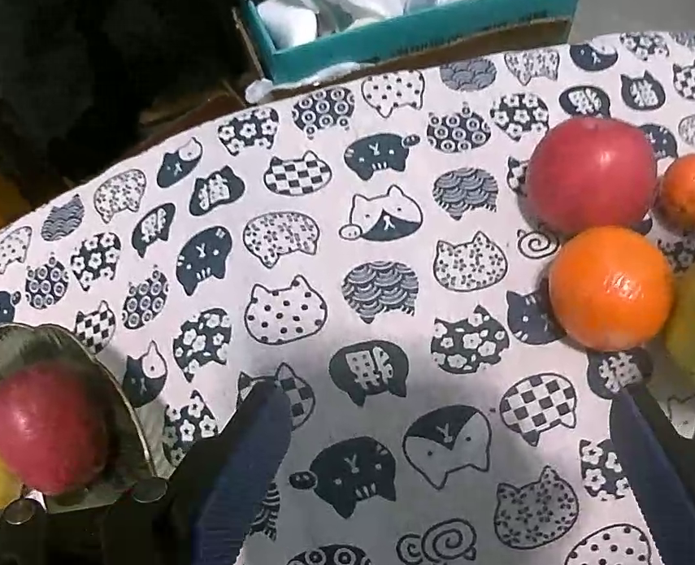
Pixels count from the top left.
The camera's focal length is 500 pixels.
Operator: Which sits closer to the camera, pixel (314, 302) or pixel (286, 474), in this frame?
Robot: pixel (286, 474)
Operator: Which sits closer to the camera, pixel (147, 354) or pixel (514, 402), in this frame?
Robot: pixel (514, 402)
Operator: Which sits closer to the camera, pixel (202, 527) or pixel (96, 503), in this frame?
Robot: pixel (202, 527)
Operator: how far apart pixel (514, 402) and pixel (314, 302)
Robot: 11.1 centimetres
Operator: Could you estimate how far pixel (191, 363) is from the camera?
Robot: 25.0 centimetres
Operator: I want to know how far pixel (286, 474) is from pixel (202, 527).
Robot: 14.1 centimetres
